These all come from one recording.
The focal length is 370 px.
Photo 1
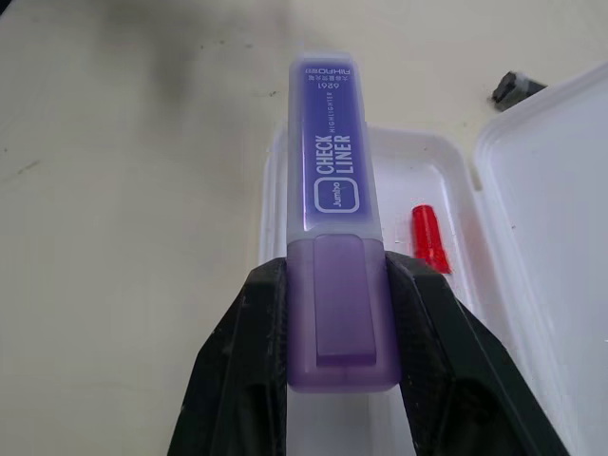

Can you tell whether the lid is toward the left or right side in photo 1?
right
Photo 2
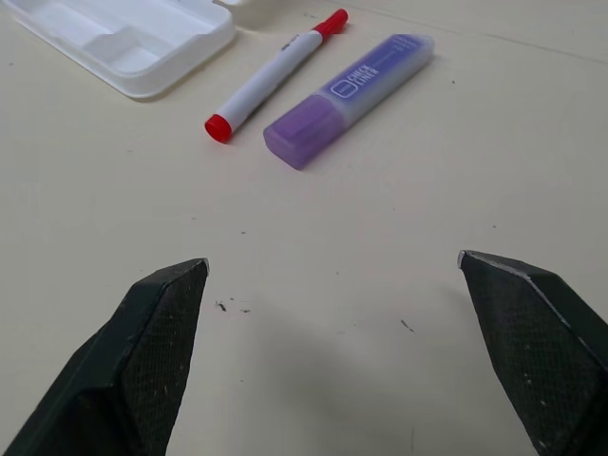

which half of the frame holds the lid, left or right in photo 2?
left
